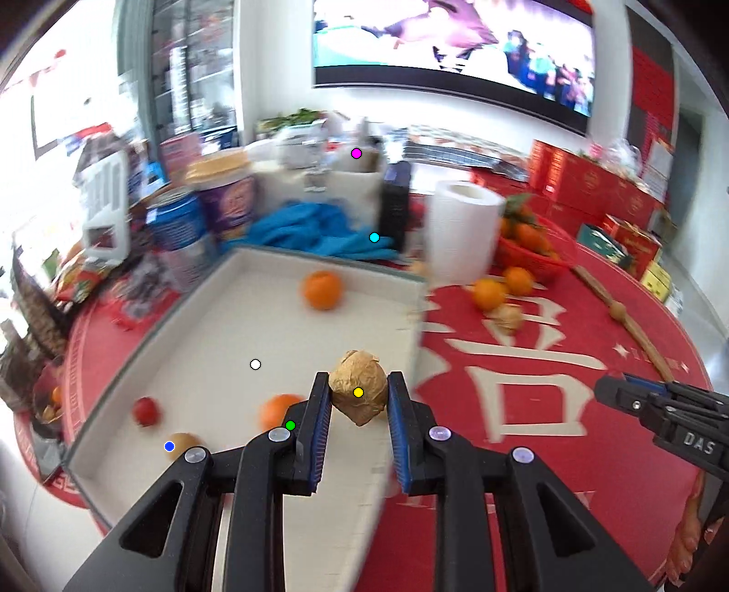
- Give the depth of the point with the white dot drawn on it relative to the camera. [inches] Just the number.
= 8.2
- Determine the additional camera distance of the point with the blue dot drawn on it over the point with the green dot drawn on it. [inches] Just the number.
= 1.9
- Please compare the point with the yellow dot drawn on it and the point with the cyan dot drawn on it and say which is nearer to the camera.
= point with the yellow dot drawn on it
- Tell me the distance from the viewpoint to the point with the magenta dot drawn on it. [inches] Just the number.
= 10.6
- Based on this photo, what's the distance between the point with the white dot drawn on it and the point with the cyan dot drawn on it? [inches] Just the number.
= 7.4
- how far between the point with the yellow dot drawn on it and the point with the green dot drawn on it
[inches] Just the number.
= 1.1
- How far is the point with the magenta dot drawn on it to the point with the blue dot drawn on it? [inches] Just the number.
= 12.4
